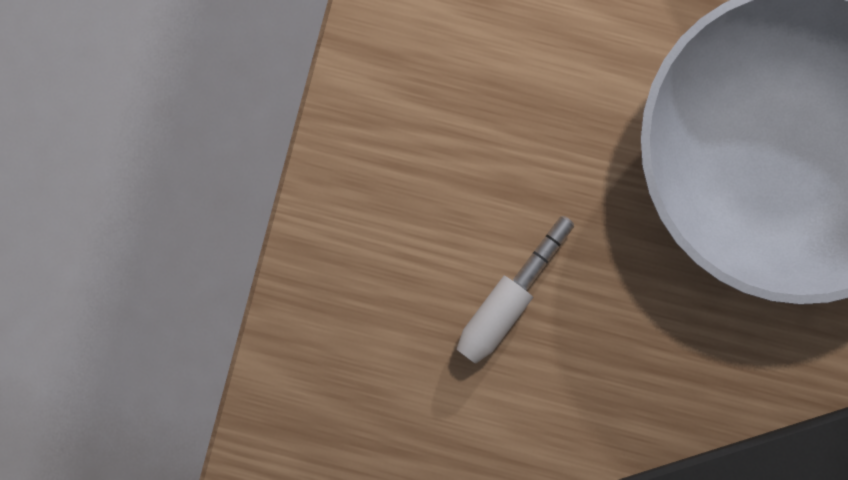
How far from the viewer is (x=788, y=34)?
480 mm

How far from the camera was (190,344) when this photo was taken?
4.173 ft

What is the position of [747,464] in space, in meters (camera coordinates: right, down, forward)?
(0.114, 0.079, 0.474)

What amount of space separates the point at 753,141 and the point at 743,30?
0.041m

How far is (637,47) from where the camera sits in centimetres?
49.3

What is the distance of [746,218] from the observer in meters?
0.485

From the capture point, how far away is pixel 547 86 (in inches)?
19.39

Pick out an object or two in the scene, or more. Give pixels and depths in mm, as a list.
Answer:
- plug [509, 298]: 475 mm

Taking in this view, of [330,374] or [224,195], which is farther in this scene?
[224,195]

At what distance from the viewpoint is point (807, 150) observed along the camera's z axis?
1.596 ft

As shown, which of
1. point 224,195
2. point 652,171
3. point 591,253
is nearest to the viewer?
point 652,171

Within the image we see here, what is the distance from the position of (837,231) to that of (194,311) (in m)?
0.875

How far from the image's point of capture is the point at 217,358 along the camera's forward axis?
127.1 cm

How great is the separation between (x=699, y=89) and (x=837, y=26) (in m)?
0.052

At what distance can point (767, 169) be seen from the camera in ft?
1.595

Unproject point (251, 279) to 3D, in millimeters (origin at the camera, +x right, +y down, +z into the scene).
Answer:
(-163, 37, 1275)

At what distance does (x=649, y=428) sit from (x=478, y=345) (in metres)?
0.070

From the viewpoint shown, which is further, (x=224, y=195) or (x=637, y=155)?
(x=224, y=195)
